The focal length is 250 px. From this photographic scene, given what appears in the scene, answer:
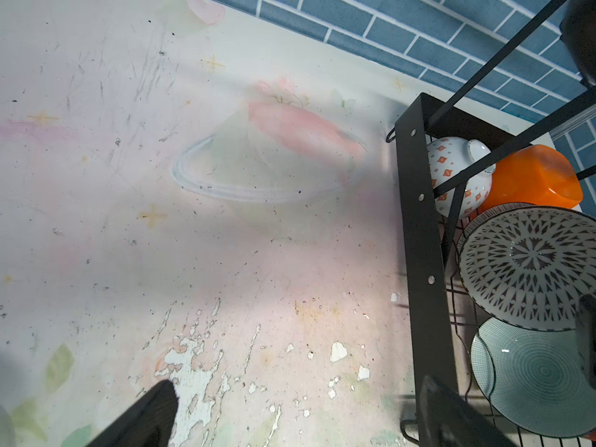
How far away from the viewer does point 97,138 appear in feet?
0.870

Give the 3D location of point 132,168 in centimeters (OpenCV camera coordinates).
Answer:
(-17.2, -5.3, 26.5)

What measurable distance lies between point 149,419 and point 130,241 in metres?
0.204

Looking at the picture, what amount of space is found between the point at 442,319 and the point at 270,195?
221 millimetres

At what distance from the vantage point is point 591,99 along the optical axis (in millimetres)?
184

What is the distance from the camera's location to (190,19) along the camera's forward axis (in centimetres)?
37.3

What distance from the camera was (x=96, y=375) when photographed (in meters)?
0.191

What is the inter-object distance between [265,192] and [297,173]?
0.054m

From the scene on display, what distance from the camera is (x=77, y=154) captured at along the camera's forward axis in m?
0.252

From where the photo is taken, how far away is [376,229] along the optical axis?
342mm

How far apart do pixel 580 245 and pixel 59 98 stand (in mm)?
535

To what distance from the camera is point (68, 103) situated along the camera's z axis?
0.270 meters

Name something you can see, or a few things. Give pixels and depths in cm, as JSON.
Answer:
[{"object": "green bowl", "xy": [541, 371], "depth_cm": 27.5}]

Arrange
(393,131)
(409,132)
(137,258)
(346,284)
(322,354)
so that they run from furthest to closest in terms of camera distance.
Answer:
(393,131) → (409,132) → (346,284) → (322,354) → (137,258)

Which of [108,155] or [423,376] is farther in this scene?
[108,155]

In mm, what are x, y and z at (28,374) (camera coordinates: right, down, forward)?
(-203, 105, 179)

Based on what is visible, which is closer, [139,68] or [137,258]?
[137,258]

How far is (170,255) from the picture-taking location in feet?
0.802
